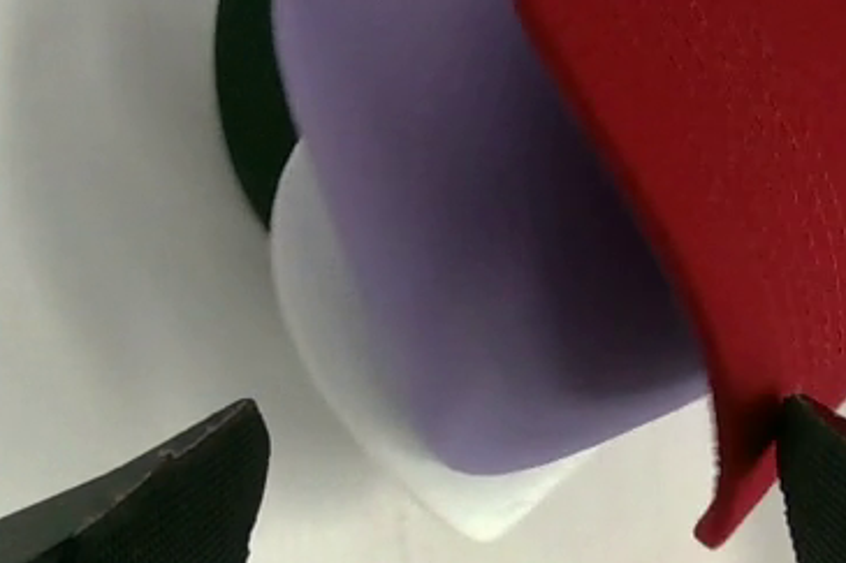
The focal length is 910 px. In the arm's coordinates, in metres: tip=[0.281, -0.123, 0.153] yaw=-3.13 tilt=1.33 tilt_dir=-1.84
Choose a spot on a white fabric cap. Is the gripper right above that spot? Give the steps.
White fabric cap: at (360, 369)
Where the gripper would land: (122, 491)
Gap right in the picture ≈ 0.011 m
Gap up in the picture ≈ 0.021 m
Picture right, in the arm's axes = (cos(yaw), sin(yaw)) = (cos(-3.13), sin(-3.13)) = (-1.000, -0.012)
Picture up, in the arm's axes = (-sin(yaw), cos(yaw)) = (0.012, -1.000)
Move = gap right × picture right + gap up × picture up = 0.011 × (-1.000, -0.012) + 0.021 × (0.012, -1.000) = (-0.011, -0.021) m
New position = tip + move = (0.281, -0.123) + (-0.011, -0.021) = (0.270, -0.144) m
Distance to move = √((-0.011)² + (-0.021)²) = 0.024 m
Lined up (within 0.02 m)? 0.024 ≥ 0.02, so no
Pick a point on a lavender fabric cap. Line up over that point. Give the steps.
Lavender fabric cap: at (476, 165)
Where the gripper would land: (122, 491)
Gap right in the picture ≈ 0.004 m
Gap up in the picture ≈ 0.053 m
Picture right, in the arm's axes = (cos(yaw), sin(yaw)) = (cos(-3.13), sin(-3.13)) = (-1.000, -0.012)
Picture up, in the arm's axes = (-sin(yaw), cos(yaw)) = (0.012, -1.000)
Move = gap right × picture right + gap up × picture up = 0.004 × (-1.000, -0.012) + 0.053 × (0.012, -1.000) = (-0.003, -0.053) m
New position = tip + move = (0.281, -0.123) + (-0.003, -0.053) = (0.278, -0.176) m
Distance to move = √((-0.003)² + (-0.053)²) = 0.053 m
Lined up already (within 0.02 m)? 0.053 ≥ 0.02, so no
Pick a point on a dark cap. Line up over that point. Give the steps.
Dark cap: at (251, 49)
Where the gripper would land: (122, 491)
Gap right in the picture ≈ 0.016 m
Gap up in the picture ≈ 0.139 m
Picture right, in the arm's axes = (cos(yaw), sin(yaw)) = (cos(-3.13), sin(-3.13)) = (-1.000, -0.012)
Picture up, in the arm's axes = (-sin(yaw), cos(yaw)) = (0.012, -1.000)
Move = gap right × picture right + gap up × picture up = 0.016 × (-1.000, -0.012) + 0.139 × (0.012, -1.000) = (-0.014, -0.139) m
New position = tip + move = (0.281, -0.123) + (-0.014, -0.139) = (0.267, -0.262) m
Distance to move = √((-0.014)² + (-0.139)²) = 0.140 m
Lined up already (within 0.02 m)? 0.140 ≥ 0.02, so no
